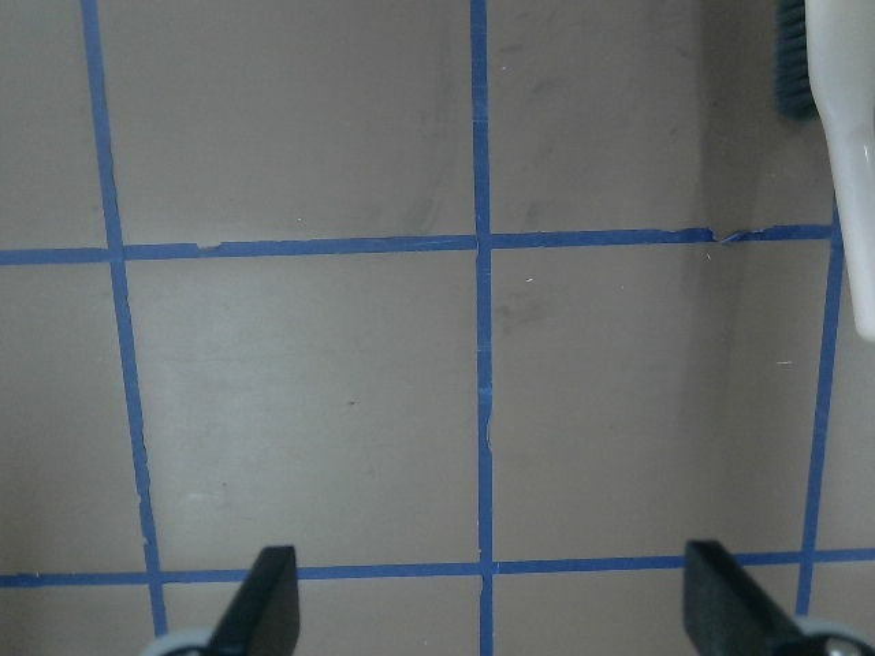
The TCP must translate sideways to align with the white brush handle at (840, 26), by 20.8 centimeters to the right.
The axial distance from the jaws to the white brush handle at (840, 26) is 20.5 centimeters.
